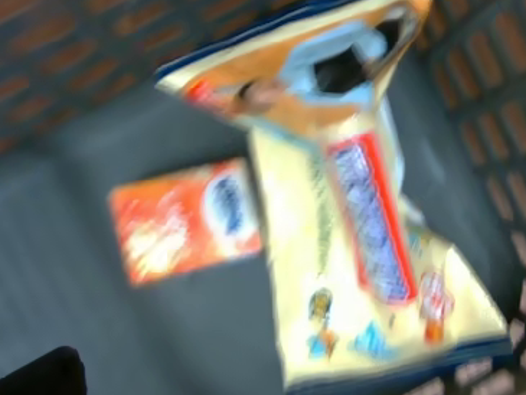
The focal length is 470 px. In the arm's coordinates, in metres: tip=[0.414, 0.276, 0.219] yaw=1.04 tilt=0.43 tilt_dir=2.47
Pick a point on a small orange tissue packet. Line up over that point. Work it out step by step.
Small orange tissue packet: pixel (185, 216)
Spot straight below the gripper: (285, 262)
Error right in the picture ≈ -0.055 m
Error up in the picture ≈ 0.025 m
Picture right, in the arm's axes = (cos(yaw), sin(yaw)) = (cos(1.04), sin(1.04)) = (0.506, 0.862)
Picture up, in the arm's axes = (-sin(yaw), cos(yaw)) = (-0.862, 0.506)
Move = error right * picture right + error up * picture up = -0.055 * (0.506, 0.862) + 0.025 * (-0.862, 0.506) = (-0.049, -0.035) m
Goal = tip + move = (0.414, 0.276) + (-0.049, -0.035) = (0.365, 0.241) m
Length of the move = sqrt((-0.049)^2 + (-0.035)^2) = 0.060 m
Already lined up (within 0.02 m)? 0.060 >= 0.02, so no
